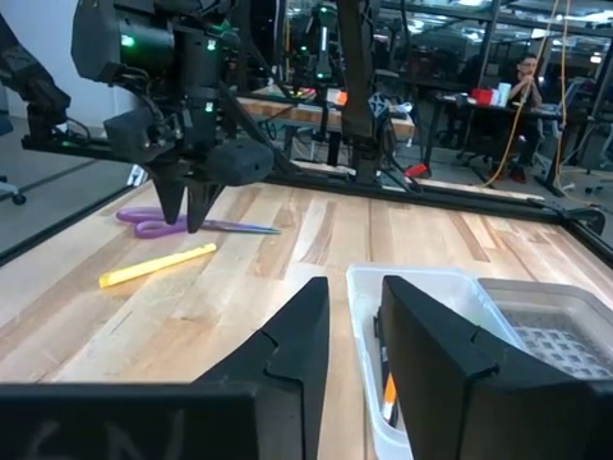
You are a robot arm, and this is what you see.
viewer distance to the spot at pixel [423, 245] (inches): 22.8
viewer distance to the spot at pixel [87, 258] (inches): 18.0
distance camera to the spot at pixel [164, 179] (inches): 17.7
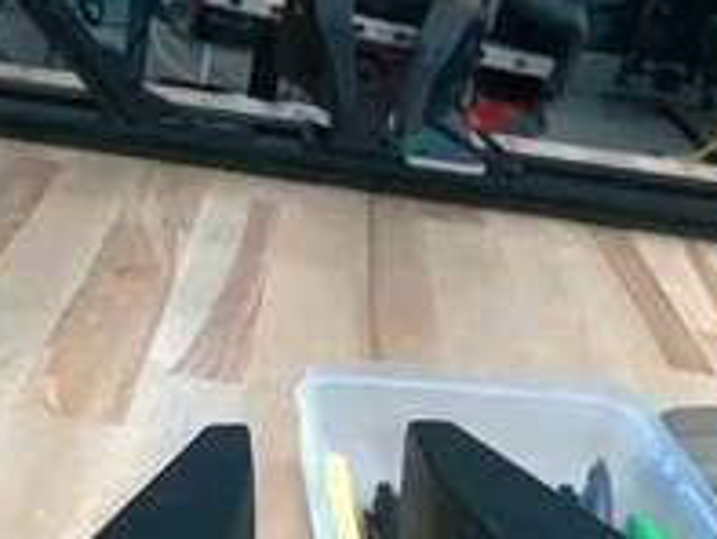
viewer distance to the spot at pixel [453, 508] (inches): 3.5
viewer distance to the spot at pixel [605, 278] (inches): 26.8
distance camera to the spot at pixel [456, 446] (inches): 4.0
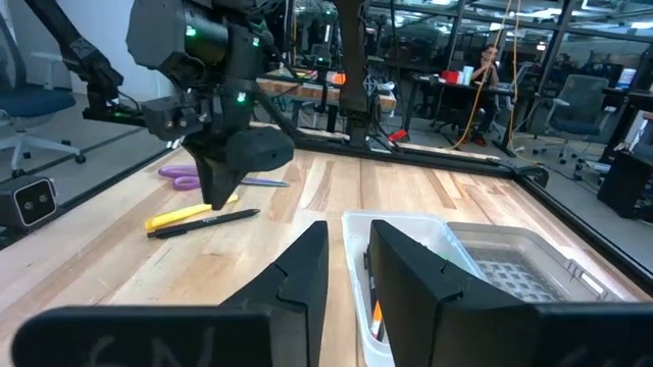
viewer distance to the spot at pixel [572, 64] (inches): 148.8
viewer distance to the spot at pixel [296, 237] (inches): 16.7
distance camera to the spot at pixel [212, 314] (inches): 1.3
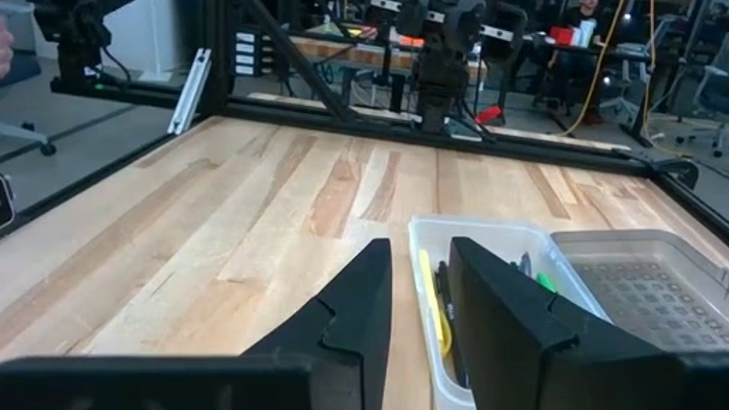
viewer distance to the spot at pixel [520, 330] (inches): 2.7
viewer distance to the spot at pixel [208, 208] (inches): 19.1
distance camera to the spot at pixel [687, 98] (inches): 146.6
